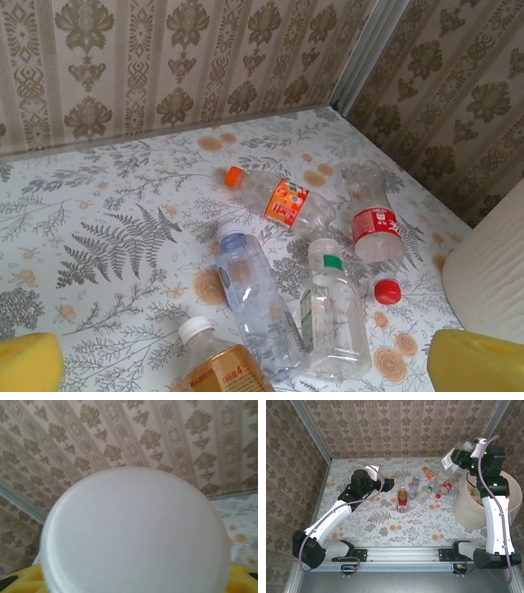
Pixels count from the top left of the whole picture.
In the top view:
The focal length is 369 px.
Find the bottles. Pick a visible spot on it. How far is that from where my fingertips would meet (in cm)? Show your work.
Where the fingertips would meet: at (244, 349), depth ≈ 9.4 cm
Bottles: at (253, 300), depth ≈ 38.0 cm
Ahead = object depth - fingertip depth = 38.0 - 9.4 = 28.6 cm
Right of the fingertips ≈ 1.5 cm
Down from the fingertips ≈ 5.4 cm
Total distance = √(ahead² + right² + down²) = √(28.6² + 1.5² + 5.4²) = 29.1 cm
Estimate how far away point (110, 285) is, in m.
0.39
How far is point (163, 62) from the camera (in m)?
0.54
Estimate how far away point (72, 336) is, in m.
0.35
